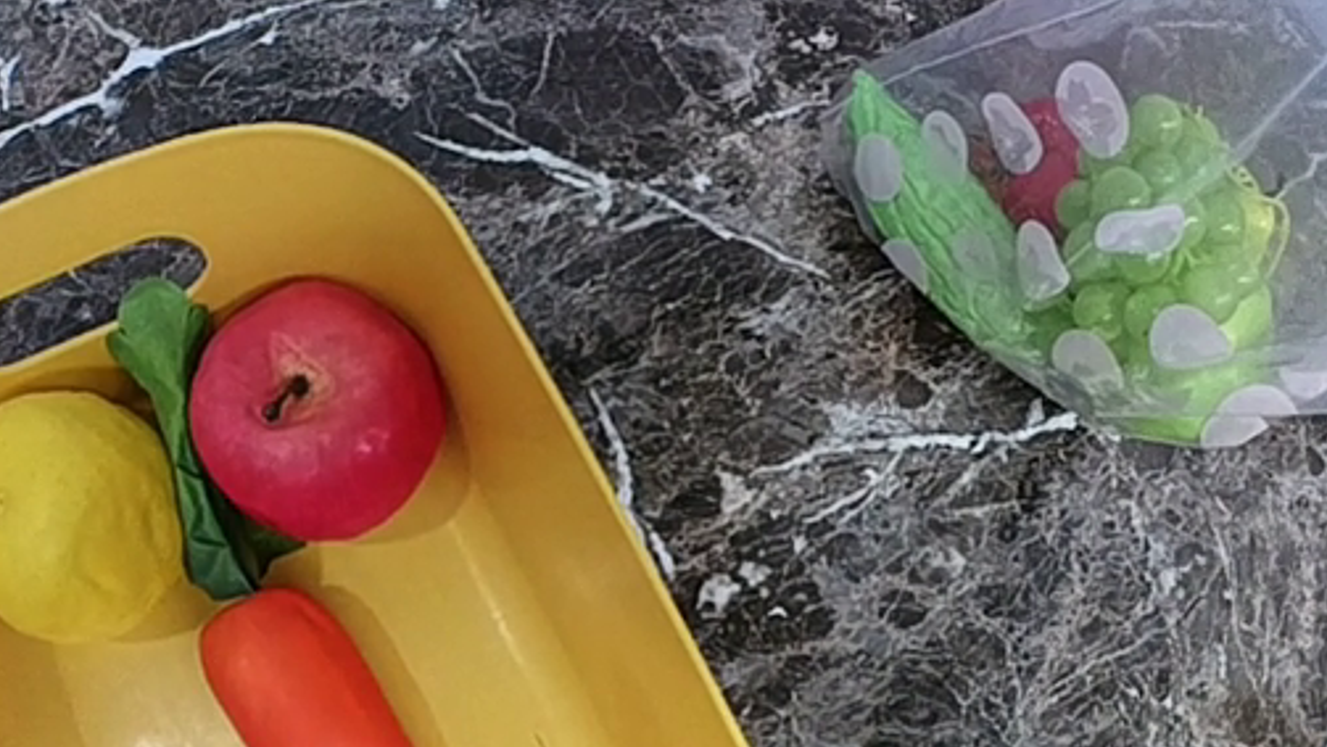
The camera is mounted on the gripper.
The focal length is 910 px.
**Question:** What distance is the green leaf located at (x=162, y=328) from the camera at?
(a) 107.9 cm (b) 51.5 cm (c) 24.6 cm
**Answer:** (c)

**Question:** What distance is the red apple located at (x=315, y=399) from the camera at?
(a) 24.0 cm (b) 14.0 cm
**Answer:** (a)

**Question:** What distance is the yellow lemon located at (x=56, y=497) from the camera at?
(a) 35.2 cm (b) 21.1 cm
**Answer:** (b)

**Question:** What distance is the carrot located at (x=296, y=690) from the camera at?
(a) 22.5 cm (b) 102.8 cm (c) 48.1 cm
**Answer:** (a)

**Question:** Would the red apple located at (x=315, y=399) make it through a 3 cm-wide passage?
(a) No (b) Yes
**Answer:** (a)

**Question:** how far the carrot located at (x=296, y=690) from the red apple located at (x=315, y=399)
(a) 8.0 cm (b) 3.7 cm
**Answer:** (a)

